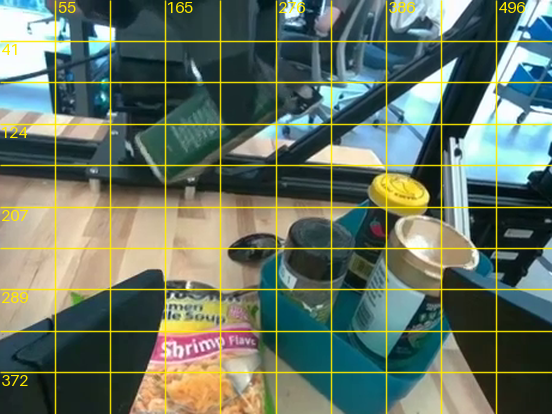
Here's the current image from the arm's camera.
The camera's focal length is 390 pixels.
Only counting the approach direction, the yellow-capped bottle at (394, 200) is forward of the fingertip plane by 8.0 in.
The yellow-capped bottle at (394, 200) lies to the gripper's right.
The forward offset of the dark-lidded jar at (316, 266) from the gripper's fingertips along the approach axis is 4.9 in.
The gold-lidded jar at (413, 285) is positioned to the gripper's right.
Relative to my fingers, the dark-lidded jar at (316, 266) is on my right.
